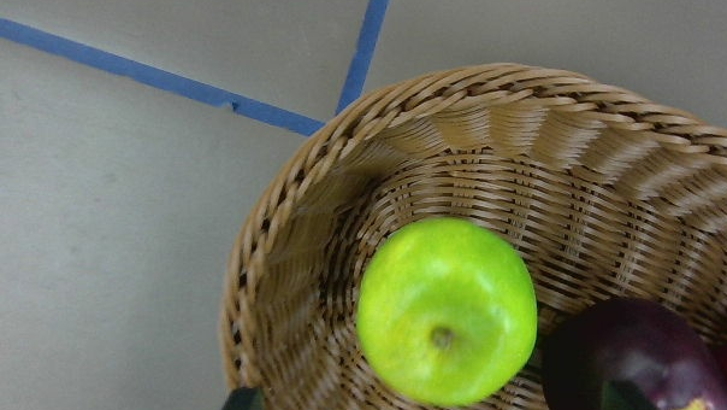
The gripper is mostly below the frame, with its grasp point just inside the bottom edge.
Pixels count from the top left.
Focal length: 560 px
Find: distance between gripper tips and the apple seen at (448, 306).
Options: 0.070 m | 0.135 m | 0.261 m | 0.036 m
0.070 m
